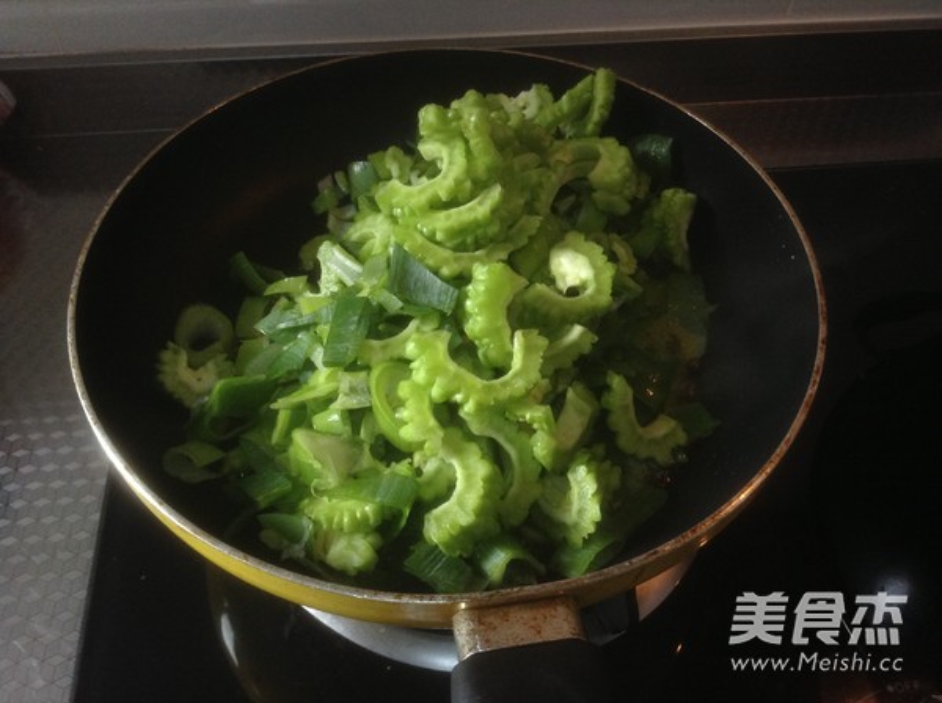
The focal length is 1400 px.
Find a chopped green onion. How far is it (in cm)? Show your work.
Position in the image: (347, 328)
Endpoints: (335, 364), (358, 297)
Span in the image = √((358 − 335)² + (364 − 297)²) = 71 px
Real span ≈ 2.7 cm
Distance = focal length × real span / span in the image = 1400 × 2.7 / 71 = 53.2 cm
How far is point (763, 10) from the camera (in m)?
0.703
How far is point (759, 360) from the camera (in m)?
0.560
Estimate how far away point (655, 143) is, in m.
0.596
